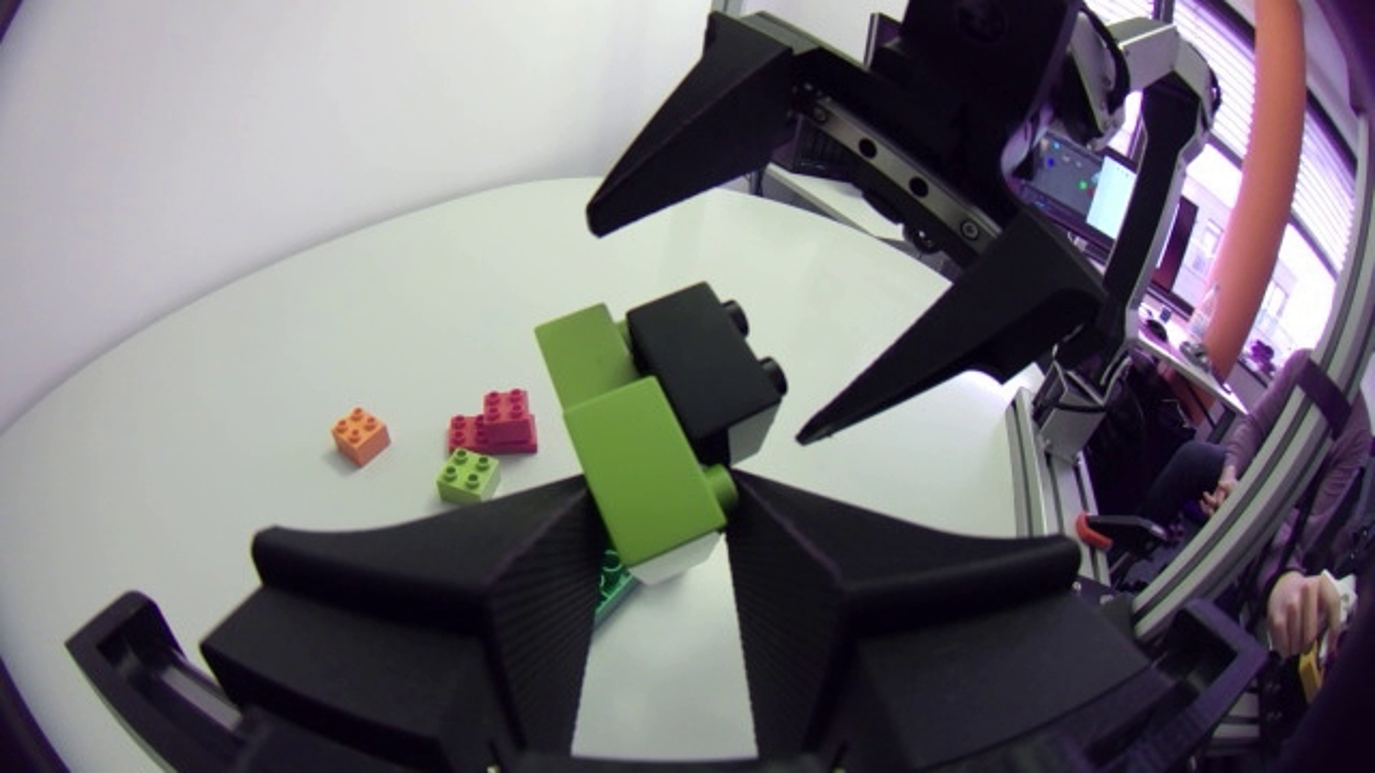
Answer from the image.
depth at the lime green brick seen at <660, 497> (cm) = 8.5
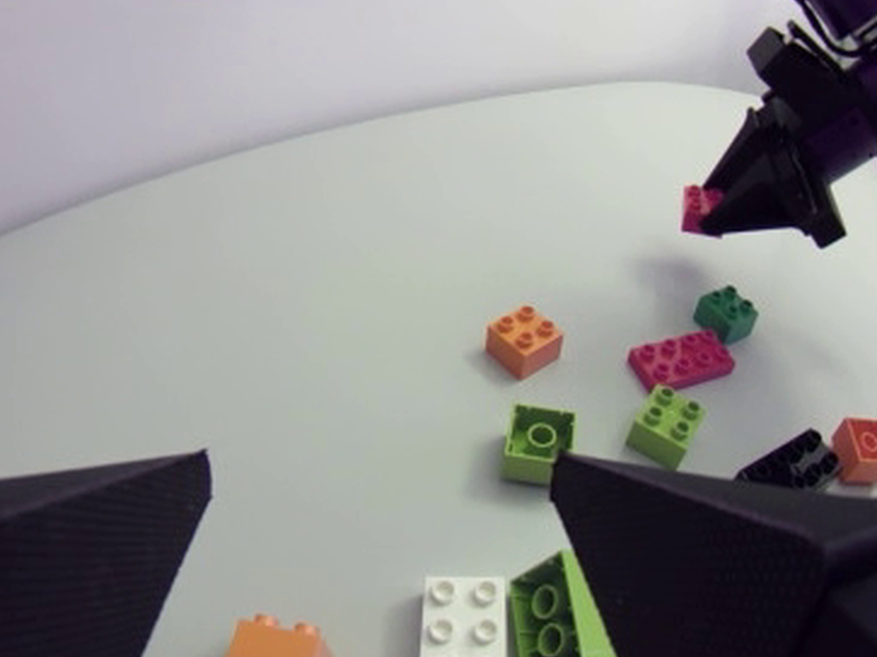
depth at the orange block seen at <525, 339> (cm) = 29.1
